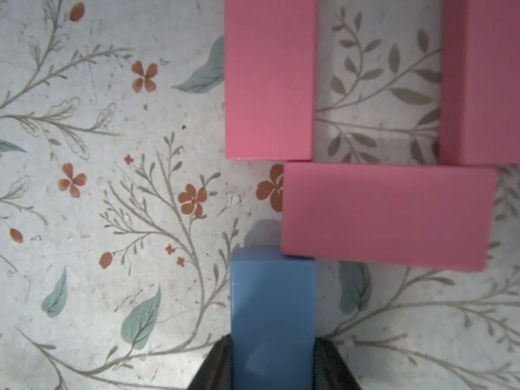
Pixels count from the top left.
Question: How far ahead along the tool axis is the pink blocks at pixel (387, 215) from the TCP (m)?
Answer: 0.007 m

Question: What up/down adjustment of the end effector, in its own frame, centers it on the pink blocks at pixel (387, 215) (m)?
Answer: Up: 0.051 m

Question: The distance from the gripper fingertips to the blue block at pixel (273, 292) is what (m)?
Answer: 0.025 m

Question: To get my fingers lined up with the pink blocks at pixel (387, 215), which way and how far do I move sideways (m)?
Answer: Right: 0.033 m

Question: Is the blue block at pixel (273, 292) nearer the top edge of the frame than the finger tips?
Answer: Yes

